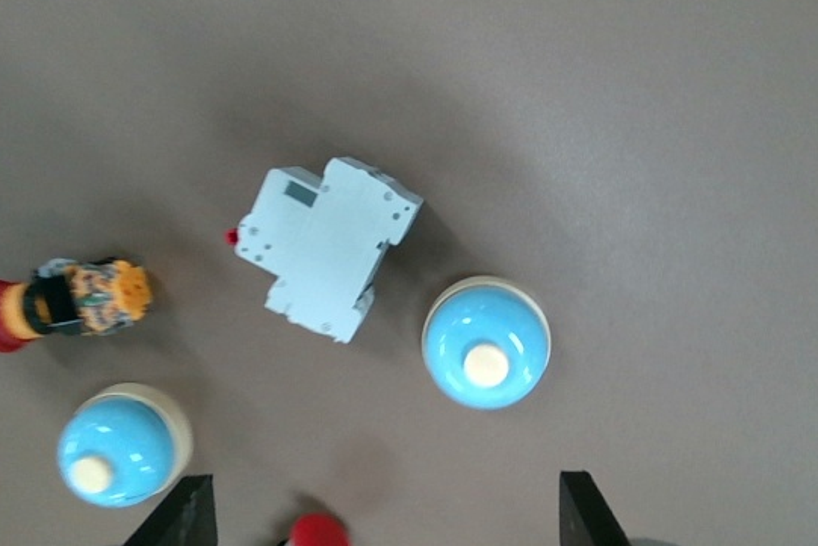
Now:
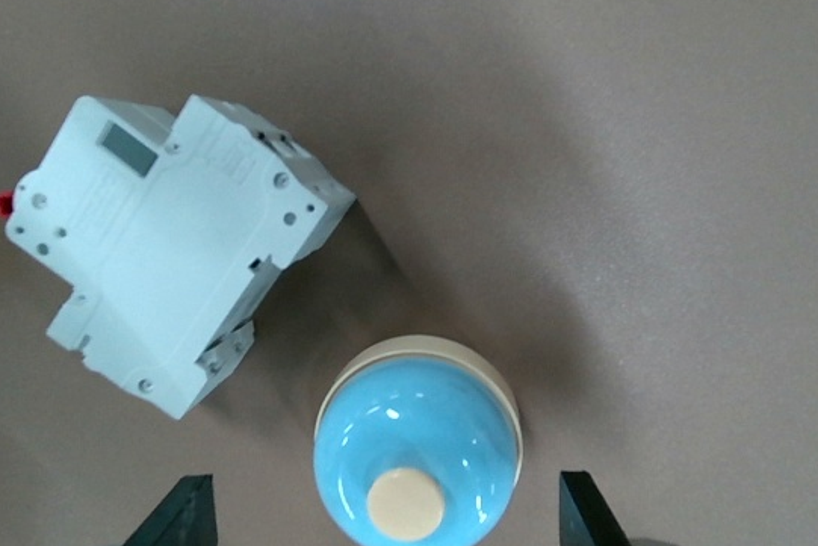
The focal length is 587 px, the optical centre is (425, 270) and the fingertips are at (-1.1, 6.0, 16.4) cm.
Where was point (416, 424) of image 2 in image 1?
[484, 323]
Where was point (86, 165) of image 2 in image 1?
[278, 206]
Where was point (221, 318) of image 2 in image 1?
[364, 280]
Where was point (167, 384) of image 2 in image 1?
[338, 323]
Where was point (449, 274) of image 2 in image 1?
[488, 235]
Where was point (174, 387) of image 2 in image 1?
[342, 324]
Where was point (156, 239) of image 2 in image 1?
[322, 241]
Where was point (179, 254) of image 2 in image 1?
[336, 247]
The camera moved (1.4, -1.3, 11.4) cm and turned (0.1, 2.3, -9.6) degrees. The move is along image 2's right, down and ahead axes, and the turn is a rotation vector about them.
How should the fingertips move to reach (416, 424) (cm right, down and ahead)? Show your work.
In image 1: (484, 323)
Lens distortion: small
Without the rotation = (484, 323) rotated by (-0.1, -2.3, 9.6) degrees = (451, 331)
Disparity in y = 331 - 424 = -93 px
Pixels from centre = 331 - 270 = 61 px
Depth = (focal length * move down - pixels from centre * move ahead) / disparity = (587 * (-1.3) - 61 * 11.4) / (-93) = (-763.1 - 695.4) / (-93) = -1458.5 / (-93) = 15.7 cm
Right of the camera = (x - centre x) * depth / focal length = (416 - 425) * 15.7 / 587 = -0.2 cm
Down from the camera = (y - centre y) * depth / focal length = (424 - 270) * 15.7 / 587 = 4.1 cm
Offset = (right, down, depth) - fingertips = (-0.2, 4.1, 15.7) - (-1.1, 6.0, 16.4) = (0.9, -1.9, -0.7) cm
Would closing now pinch that exact spot? no
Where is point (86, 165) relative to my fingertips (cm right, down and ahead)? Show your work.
In image 1: (278, 206)
Lens distortion: small
Without the rotation = (278, 206) rotated by (-0.1, -2.3, 9.6) degrees = (266, 181)
Disparity in x = 266 - 86 = 180 px
Pixels from centre = 266 - 425 = -159 px
Depth = (focal length * move right - pixels from centre * move ahead) / disparity = (587 * 1.4 - (-159) * 11.4) / 180 = (821.8 - (-1812.6)) / 180 = 2634.4 / 180 = 14.6 cm
Right of the camera = (x - centre x) * depth / focal length = (86 - 425) * 14.6 / 587 = -8.4 cm
Down from the camera = (y - centre y) * depth / focal length = (165 - 270) * 14.6 / 587 = -2.6 cm
Offset = (right, down, depth) - fingertips = (-8.4, -2.6, 14.6) - (-1.1, 6.0, 16.4) = (-7.3, -8.6, -1.8) cm
Would closing now pinch that exact spot? no
